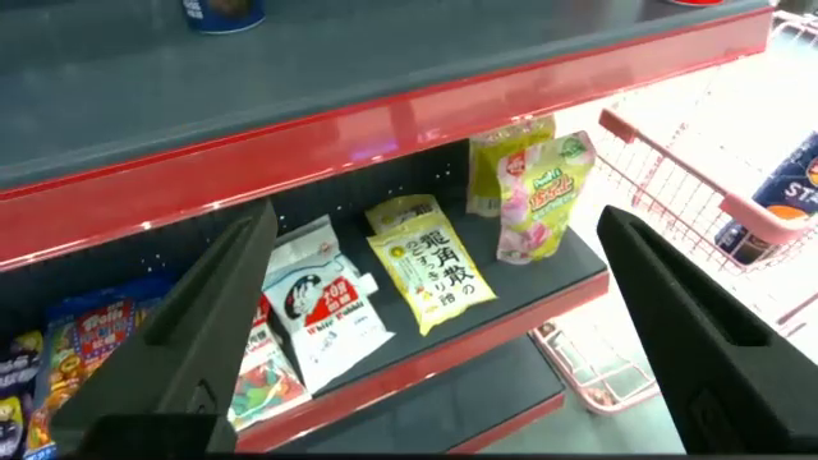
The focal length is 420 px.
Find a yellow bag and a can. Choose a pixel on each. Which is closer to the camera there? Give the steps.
Yellow bag: pixel (422, 253), depth: about 67.5 cm
Can: pixel (785, 196), depth: about 51.3 cm
Comparison: 51.3 < 67.5
Answer: can
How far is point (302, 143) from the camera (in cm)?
26.4
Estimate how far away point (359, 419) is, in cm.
91.1
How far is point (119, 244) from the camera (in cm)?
60.0
